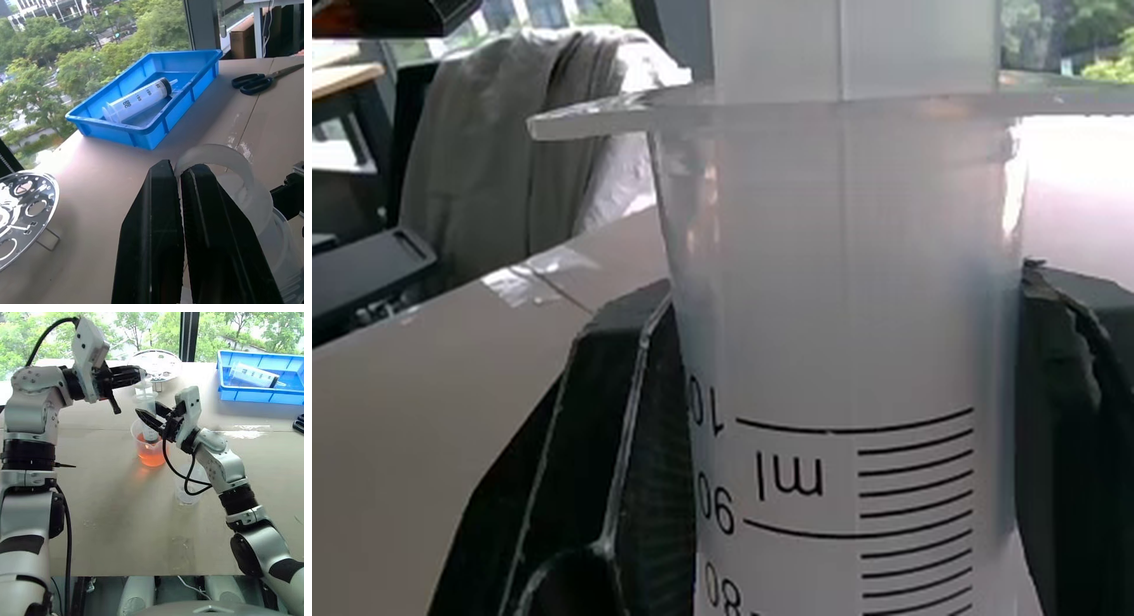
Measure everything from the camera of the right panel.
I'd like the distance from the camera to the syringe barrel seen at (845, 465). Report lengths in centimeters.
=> around 8.2cm
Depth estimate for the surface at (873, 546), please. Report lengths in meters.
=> around 0.084m
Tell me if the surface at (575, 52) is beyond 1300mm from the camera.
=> no
